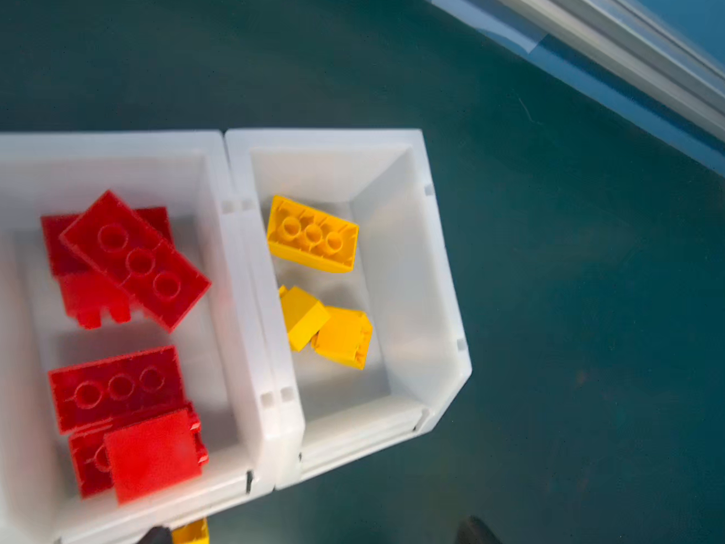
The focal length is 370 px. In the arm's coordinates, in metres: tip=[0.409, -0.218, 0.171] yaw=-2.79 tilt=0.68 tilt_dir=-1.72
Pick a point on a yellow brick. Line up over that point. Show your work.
Yellow brick: pixel (306, 314)
Where the gripper would land: (217, 439)
Gap right in the picture ≈ 0.050 m
Gap up in the picture ≈ 0.072 m
Picture right, in the arm's axes = (cos(yaw), sin(yaw)) = (cos(-2.79), sin(-2.79)) = (-0.939, -0.344)
Picture up, in the arm's axes = (-sin(yaw), cos(yaw)) = (0.344, -0.939)
Move = gap right × picture right + gap up × picture up = 0.050 × (-0.939, -0.344) + 0.072 × (0.344, -0.939) = (-0.022, -0.085) m
Goal = tip + move = (0.409, -0.218) + (-0.022, -0.085) = (0.387, -0.303) m
Distance to move = √((-0.022)² + (-0.085)²) = 0.088 m
Lined up before the move (within 0.02 m)? 0.088 ≥ 0.02, so no
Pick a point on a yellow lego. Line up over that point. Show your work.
Yellow lego: pixel (310, 239)
Where the gripper would land: (217, 439)
Gap right in the picture ≈ 0.056 m
Gap up in the picture ≈ 0.122 m
Picture right, in the arm's axes = (cos(yaw), sin(yaw)) = (cos(-2.79), sin(-2.79)) = (-0.939, -0.344)
Picture up, in the arm's axes = (-sin(yaw), cos(yaw)) = (0.344, -0.939)
Move = gap right × picture right + gap up × picture up = 0.056 × (-0.939, -0.344) + 0.122 × (0.344, -0.939) = (-0.011, -0.134) m
Goal = tip + move = (0.409, -0.218) + (-0.011, -0.134) = (0.398, -0.352) m
Distance to move = √((-0.011)² + (-0.134)²) = 0.134 m
Lined up before the move (within 0.02 m)? 0.134 ≥ 0.02, so no
